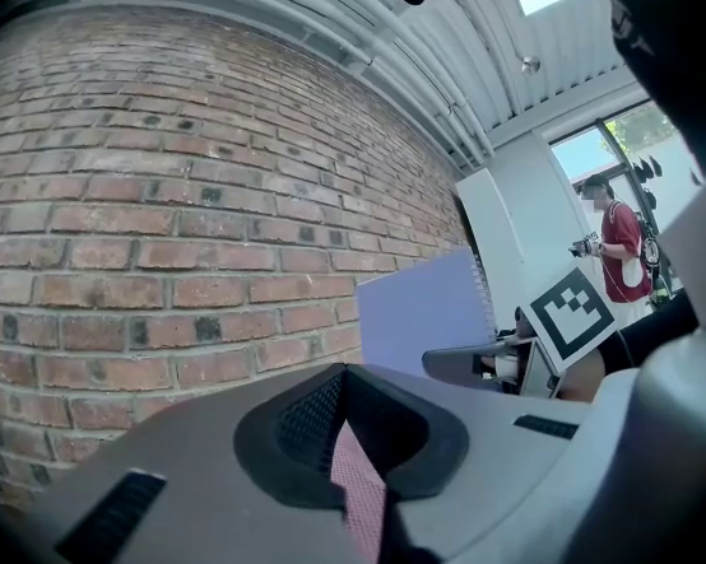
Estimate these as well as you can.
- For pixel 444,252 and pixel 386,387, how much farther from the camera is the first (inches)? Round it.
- approx. 32 inches
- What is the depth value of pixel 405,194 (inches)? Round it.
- approx. 31 inches
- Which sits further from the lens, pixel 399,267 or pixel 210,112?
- pixel 399,267
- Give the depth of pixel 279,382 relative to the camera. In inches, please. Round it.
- approx. 3 inches
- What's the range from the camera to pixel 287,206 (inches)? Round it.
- approx. 15 inches
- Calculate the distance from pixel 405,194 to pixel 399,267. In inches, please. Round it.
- approx. 15 inches
